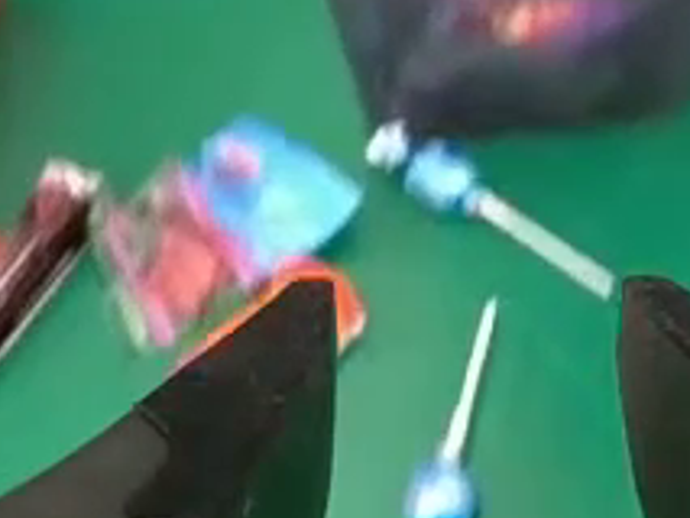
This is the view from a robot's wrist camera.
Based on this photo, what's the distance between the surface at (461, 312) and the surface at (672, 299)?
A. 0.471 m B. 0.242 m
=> B
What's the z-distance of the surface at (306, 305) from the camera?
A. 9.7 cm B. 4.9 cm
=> A
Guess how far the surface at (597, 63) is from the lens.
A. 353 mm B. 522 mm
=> A
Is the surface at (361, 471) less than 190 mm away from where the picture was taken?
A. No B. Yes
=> A
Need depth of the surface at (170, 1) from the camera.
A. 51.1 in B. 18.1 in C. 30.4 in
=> B
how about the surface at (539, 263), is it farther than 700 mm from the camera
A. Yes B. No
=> B
